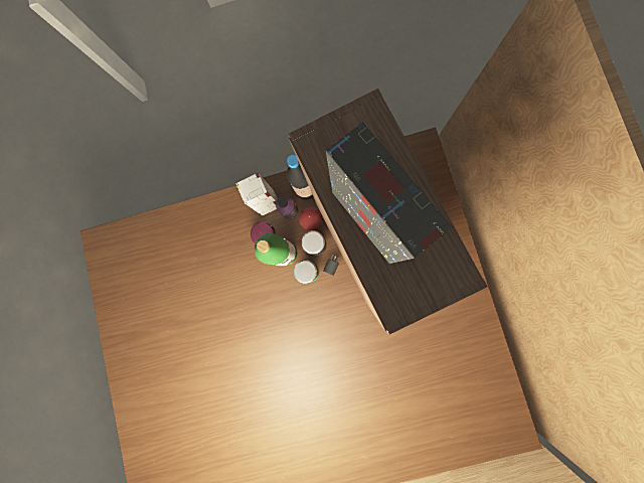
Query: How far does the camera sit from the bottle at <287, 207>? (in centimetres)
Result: 104.9cm.
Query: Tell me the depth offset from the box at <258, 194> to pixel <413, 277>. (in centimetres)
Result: -40.7cm.
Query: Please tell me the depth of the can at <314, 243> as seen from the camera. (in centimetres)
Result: 103.2cm.
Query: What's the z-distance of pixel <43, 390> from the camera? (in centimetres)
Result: 181.2cm.
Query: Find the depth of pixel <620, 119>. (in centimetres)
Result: 52.7cm.
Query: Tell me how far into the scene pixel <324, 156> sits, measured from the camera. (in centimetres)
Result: 58.4cm.
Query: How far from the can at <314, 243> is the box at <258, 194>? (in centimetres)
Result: 23.1cm.
